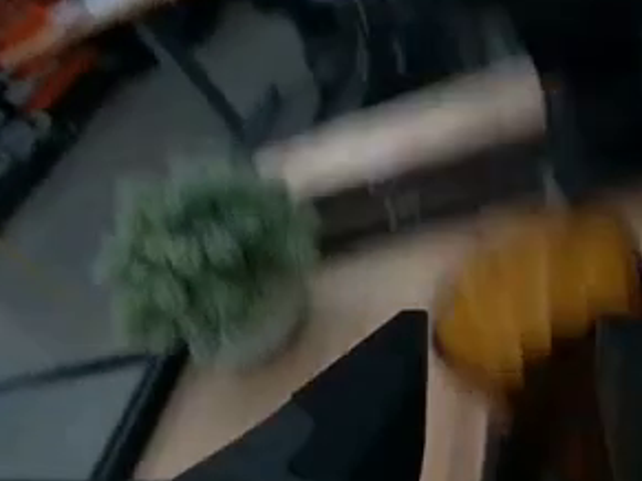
* **closer: the cup at pixel column 543, row 292 or the surface at column 60, row 449:** the cup at pixel column 543, row 292
* **closer: the surface at column 124, row 102 or the surface at column 43, row 446:** the surface at column 43, row 446
* **closer: the surface at column 279, row 217 or the surface at column 118, row 82:** the surface at column 279, row 217
* **closer: the surface at column 124, row 292 or the surface at column 89, row 301:** the surface at column 124, row 292
